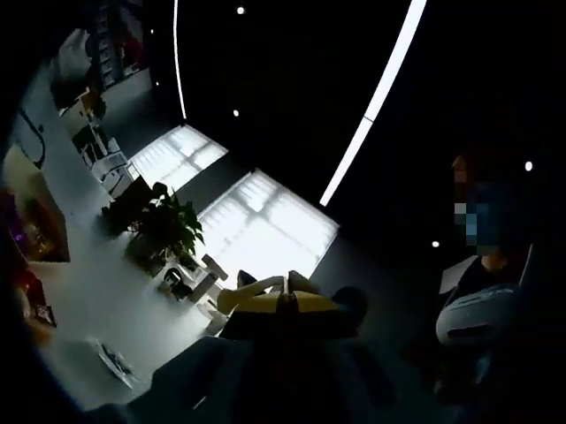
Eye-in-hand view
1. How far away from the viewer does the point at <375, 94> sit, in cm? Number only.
117.7
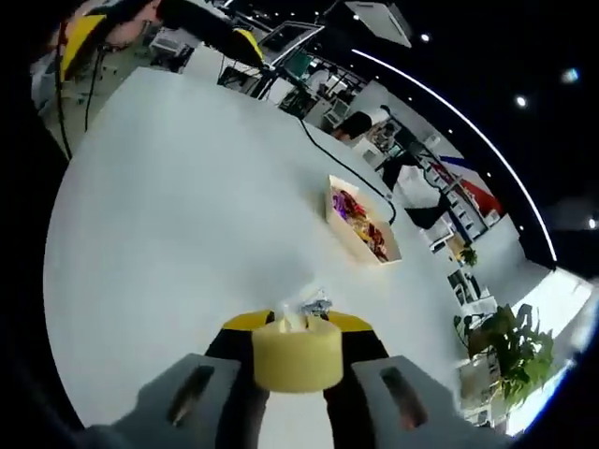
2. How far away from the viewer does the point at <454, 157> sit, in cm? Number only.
356.5
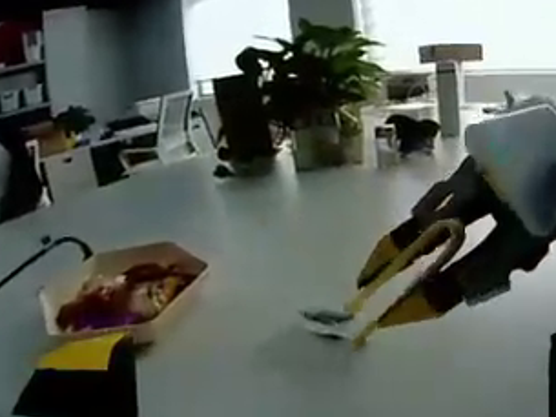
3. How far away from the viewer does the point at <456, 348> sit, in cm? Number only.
25.8
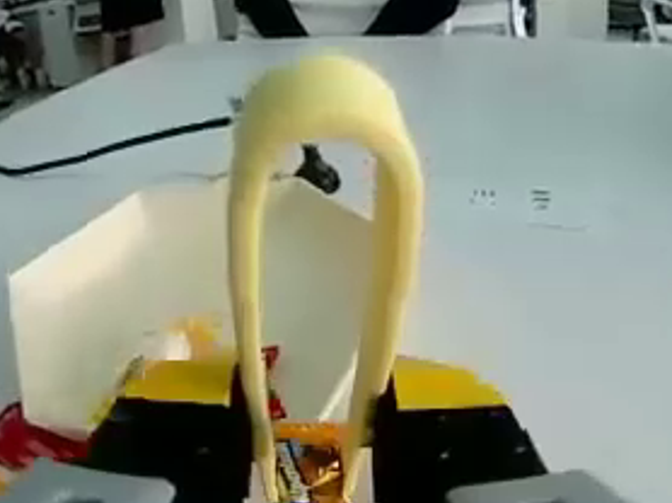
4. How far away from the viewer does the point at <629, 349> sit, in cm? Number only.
21.6
